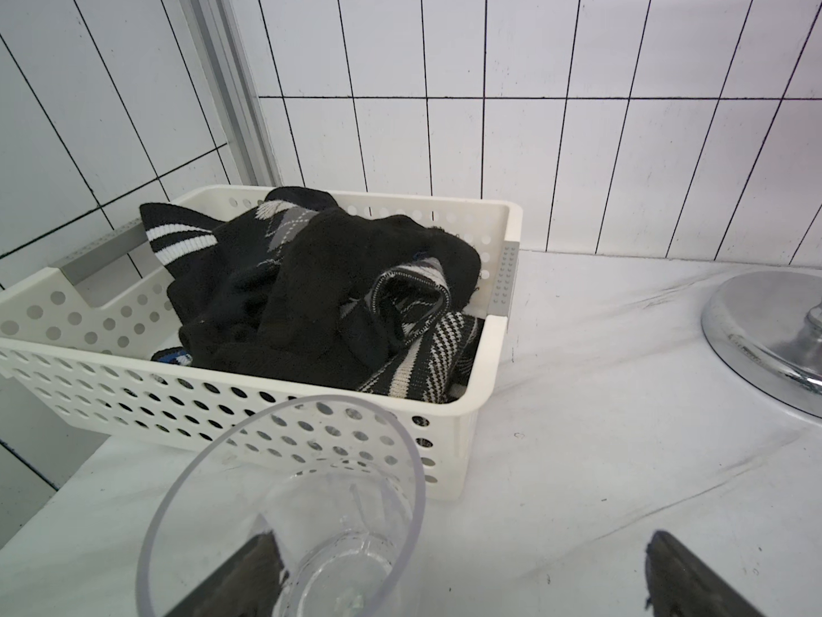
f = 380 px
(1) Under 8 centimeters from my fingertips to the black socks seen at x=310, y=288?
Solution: no
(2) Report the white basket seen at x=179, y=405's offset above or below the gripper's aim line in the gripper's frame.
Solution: 3.5 centimeters down
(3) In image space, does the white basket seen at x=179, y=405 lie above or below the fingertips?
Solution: above
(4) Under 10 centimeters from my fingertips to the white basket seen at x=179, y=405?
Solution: no
